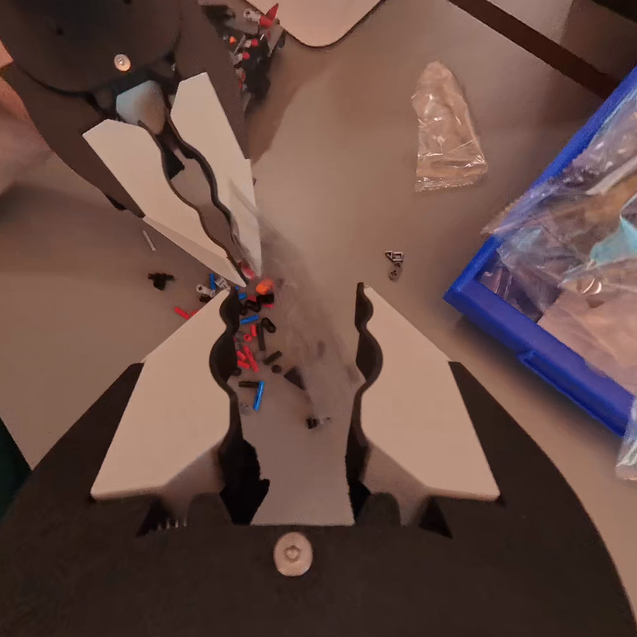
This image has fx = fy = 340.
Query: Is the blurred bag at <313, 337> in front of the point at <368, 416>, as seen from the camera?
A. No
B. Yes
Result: A
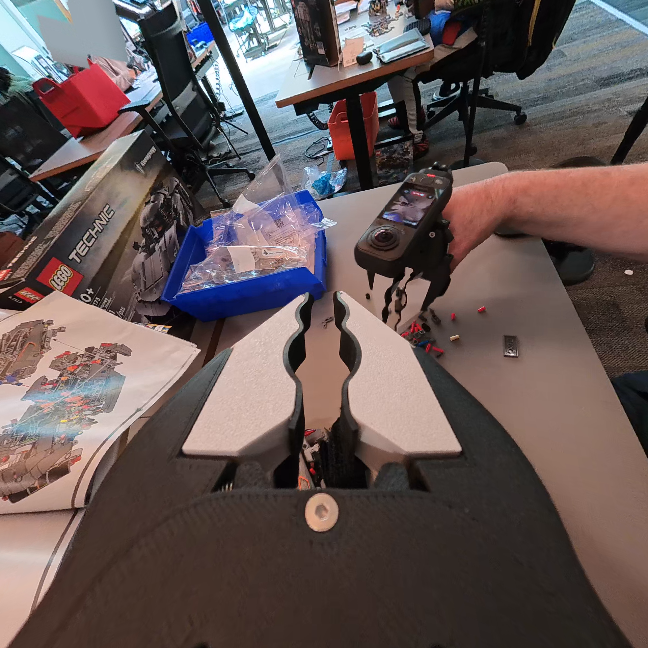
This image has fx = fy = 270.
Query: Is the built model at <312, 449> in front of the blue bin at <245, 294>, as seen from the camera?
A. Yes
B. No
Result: A
